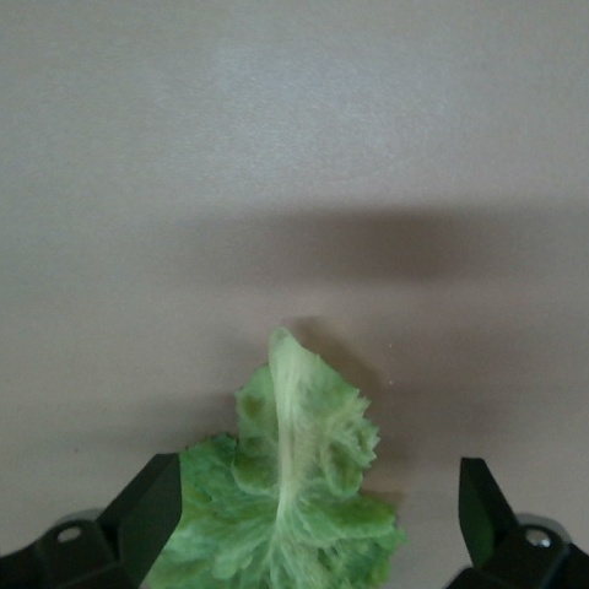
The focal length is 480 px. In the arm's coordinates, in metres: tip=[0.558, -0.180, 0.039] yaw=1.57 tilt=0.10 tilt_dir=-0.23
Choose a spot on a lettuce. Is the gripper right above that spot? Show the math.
Lettuce: pixel (276, 518)
Spot straight below the gripper: (328, 433)
Gap right in the image: about -0.023 m
Gap up in the image: about -0.041 m
Image right, in the arm's axes = (cos(yaw), sin(yaw)) = (cos(1.57), sin(1.57)) = (0.001, 1.000)
Image up, in the arm's axes = (-sin(yaw), cos(yaw)) = (-1.000, 0.001)
Move = gap right * image right + gap up * image up = -0.023 * (0.001, 1.000) + (-0.041) * (-1.000, 0.001) = (0.041, -0.023) m
Goal = tip + move = (0.558, -0.180) + (0.041, -0.023) = (0.599, -0.203) m
Length of the move = sqrt(0.041^2 + (-0.023)^2) = 0.047 m
Lined up (within 0.02 m)? 0.047 >= 0.02, so no
